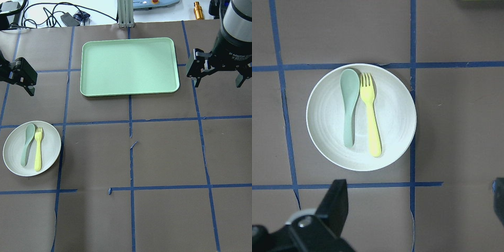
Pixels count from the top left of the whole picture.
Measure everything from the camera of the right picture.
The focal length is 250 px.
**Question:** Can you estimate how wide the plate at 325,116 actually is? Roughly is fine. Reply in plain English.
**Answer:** Edge to edge, the plate at 325,116 spans 20 cm.

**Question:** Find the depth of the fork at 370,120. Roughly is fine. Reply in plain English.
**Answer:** Measured from the camera, the fork at 370,120 is 46 cm away.

